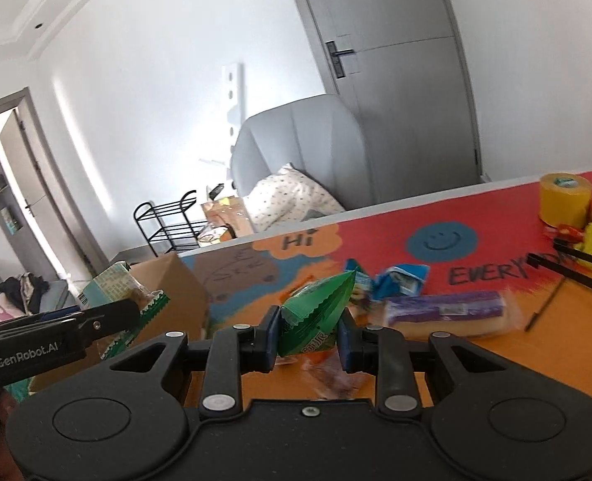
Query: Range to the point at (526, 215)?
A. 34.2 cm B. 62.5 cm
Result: A
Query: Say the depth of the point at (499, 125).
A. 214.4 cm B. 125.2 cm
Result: B
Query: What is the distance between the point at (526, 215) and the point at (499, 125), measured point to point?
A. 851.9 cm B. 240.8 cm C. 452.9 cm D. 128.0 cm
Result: D
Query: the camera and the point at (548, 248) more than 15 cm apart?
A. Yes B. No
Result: A
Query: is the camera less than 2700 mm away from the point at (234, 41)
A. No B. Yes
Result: B
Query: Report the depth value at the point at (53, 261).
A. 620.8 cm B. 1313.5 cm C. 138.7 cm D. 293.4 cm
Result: D
